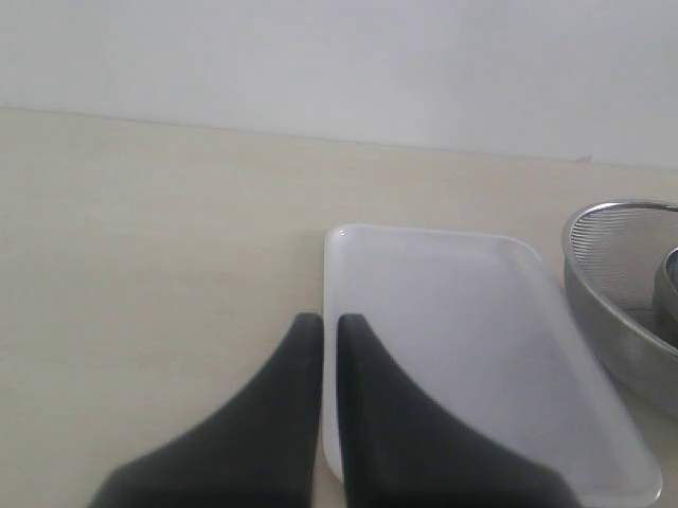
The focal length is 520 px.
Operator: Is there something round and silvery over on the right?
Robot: Yes, there is a round silvery container at the right edge.
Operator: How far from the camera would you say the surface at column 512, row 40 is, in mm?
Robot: 579 millimeters.
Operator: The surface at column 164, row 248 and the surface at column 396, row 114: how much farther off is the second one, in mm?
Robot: 199 millimeters.
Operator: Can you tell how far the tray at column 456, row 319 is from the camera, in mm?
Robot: 399 millimeters.
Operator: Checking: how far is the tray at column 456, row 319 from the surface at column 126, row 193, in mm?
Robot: 319 millimeters.
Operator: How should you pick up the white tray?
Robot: Grip it by its raised rim and keep it level as you lift.
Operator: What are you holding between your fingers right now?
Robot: Nothing.
